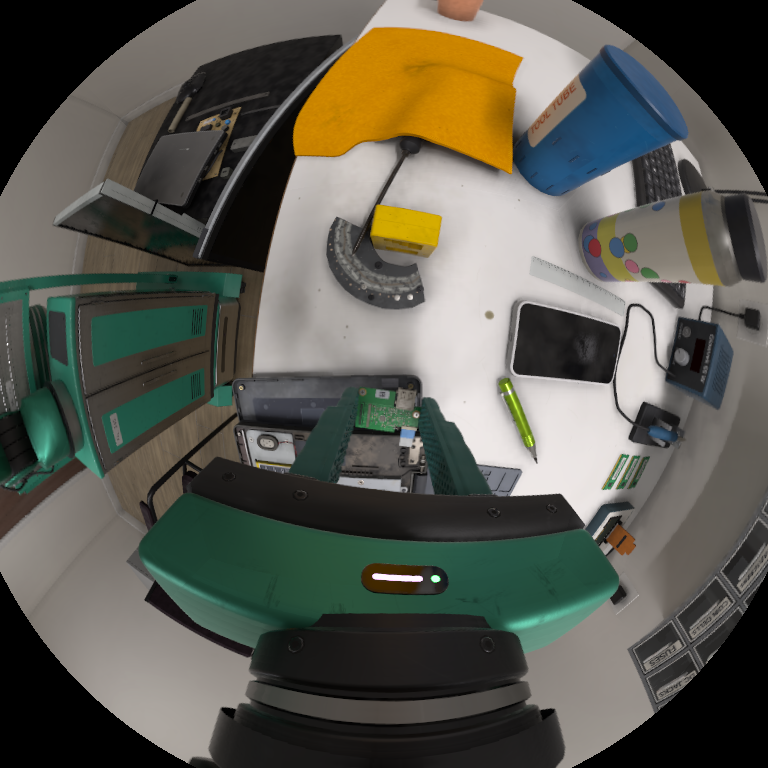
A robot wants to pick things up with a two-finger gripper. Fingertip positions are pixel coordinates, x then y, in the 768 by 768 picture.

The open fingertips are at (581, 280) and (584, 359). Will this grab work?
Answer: No

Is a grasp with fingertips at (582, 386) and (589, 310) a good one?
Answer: Yes

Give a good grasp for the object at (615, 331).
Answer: [[562, 386], [575, 305]]

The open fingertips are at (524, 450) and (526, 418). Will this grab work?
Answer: No

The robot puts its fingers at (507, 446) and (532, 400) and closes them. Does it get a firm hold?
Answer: Yes

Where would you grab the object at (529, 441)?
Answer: [[505, 433], [533, 414]]

